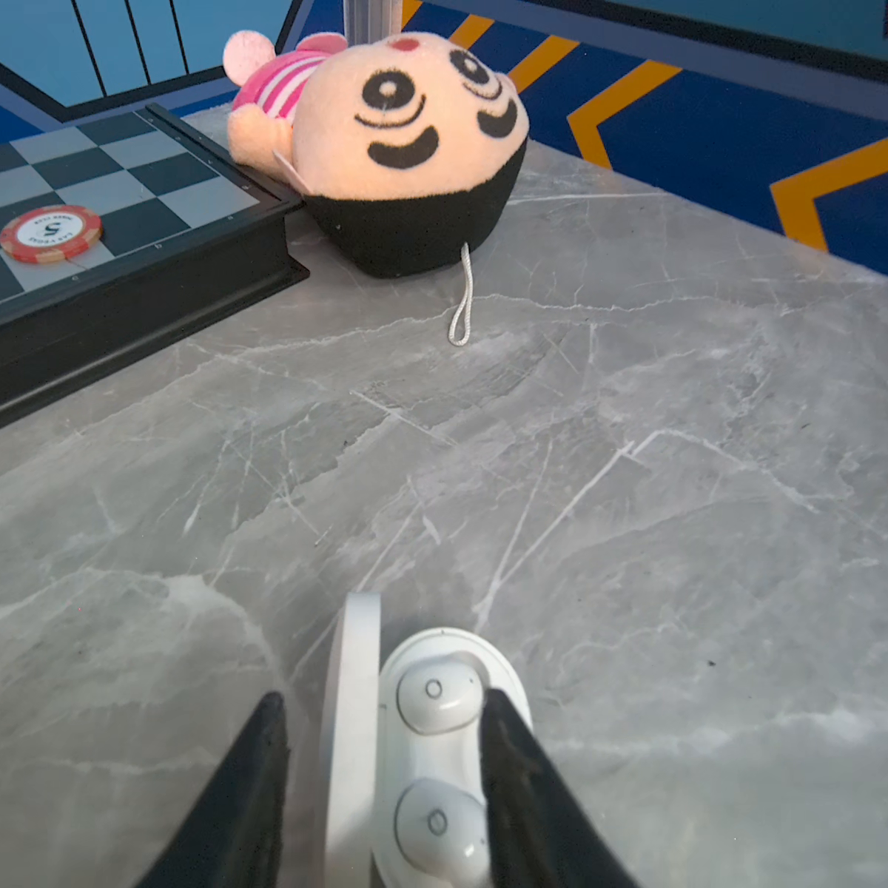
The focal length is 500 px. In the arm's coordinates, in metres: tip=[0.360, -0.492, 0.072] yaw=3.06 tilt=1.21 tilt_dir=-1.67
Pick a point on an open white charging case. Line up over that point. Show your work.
Open white charging case: at (427, 758)
Where the gripper would land: (380, 722)
Offset right in the image ≈ 0.011 m
Offset up in the image ≈ 0.000 m
Image right, in the arm's axes = (cos(yaw), sin(yaw)) = (cos(3.06), sin(3.06)) = (-0.997, 0.082)
Image up, in the arm's axes = (-sin(yaw), cos(yaw)) = (-0.082, -0.997)
Move = offset right × image right + offset up × image up = 0.011 × (-0.997, 0.082) + 0.000 × (-0.082, -0.997) = (-0.011, 0.001) m
Target = tip + move = (0.360, -0.492) + (-0.011, 0.001) = (0.349, -0.491) m
Length of the move = √((-0.011)² + 0.001²) = 0.011 m
Lined up before moving (within 0.02 m)? 0.011 < 0.02, so yes
